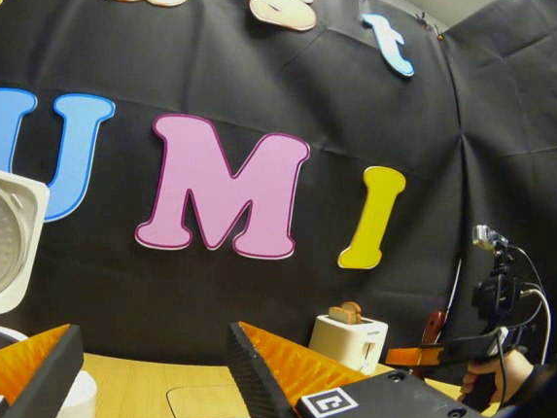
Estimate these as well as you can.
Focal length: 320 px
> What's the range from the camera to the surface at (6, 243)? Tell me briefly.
Somewhere near 11.3 inches.
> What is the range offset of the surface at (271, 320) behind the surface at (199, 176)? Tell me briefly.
Looks like 4.3 inches.
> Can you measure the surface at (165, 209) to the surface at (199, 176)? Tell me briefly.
About 4.0 inches.
